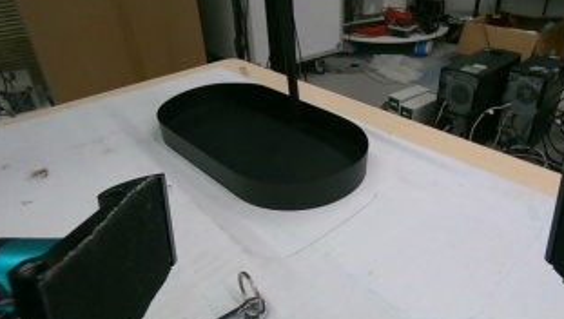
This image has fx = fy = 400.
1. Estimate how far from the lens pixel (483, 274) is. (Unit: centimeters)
around 27.7 centimeters
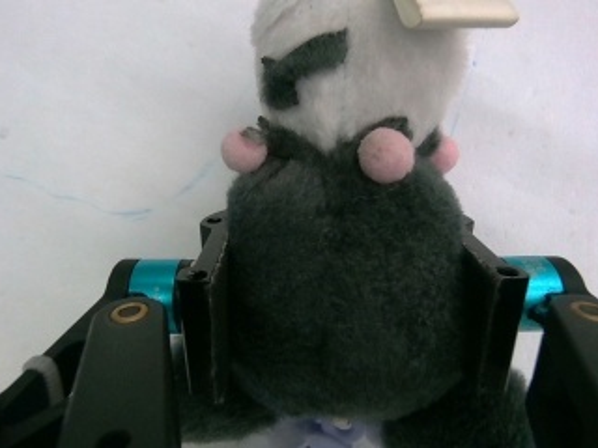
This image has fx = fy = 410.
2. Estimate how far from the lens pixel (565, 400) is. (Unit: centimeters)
around 6.2 centimeters
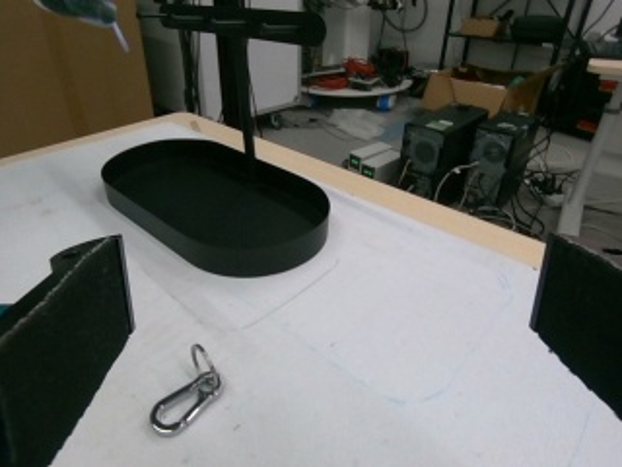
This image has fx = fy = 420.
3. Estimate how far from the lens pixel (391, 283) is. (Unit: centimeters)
around 35.9 centimeters
